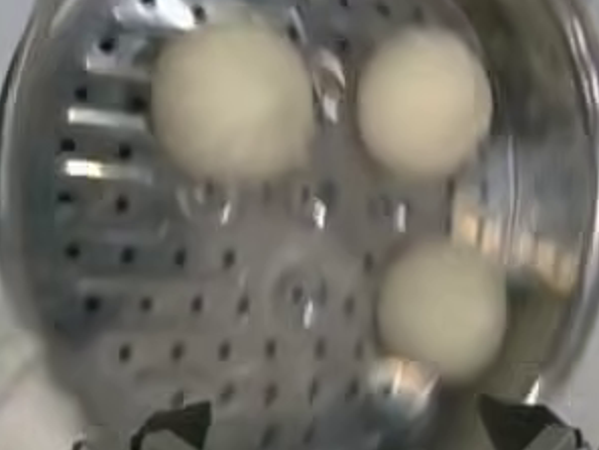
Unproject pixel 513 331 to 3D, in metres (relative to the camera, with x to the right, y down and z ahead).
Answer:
(0.116, 0.058, 0.356)

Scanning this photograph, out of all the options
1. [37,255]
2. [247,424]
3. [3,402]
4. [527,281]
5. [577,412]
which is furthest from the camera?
[577,412]

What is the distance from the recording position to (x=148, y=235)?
31.0 cm

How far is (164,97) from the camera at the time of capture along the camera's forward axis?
0.292 meters

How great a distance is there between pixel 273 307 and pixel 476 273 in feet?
0.362

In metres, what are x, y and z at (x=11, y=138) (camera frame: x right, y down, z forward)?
(-0.109, -0.033, 0.256)

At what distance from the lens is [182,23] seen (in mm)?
314

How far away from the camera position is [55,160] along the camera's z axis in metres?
0.289

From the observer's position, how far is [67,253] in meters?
0.294

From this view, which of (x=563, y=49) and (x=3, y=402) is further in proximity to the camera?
(x=563, y=49)

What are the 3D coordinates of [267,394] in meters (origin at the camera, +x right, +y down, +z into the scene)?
(-0.016, 0.088, 0.340)

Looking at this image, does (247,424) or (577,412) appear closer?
(247,424)

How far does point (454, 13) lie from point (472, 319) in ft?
0.565

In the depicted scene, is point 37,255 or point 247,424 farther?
point 247,424

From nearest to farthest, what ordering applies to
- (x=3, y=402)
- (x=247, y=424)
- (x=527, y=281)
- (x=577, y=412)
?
(x=3, y=402) < (x=247, y=424) < (x=527, y=281) < (x=577, y=412)

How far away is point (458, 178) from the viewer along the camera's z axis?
15.22 inches

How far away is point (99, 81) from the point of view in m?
0.298

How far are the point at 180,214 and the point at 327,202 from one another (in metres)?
0.079

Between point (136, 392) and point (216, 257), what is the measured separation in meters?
0.074

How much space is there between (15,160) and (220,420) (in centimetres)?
15.8

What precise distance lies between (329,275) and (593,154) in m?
0.153

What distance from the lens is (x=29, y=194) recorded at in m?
0.284

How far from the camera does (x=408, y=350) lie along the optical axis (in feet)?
1.164
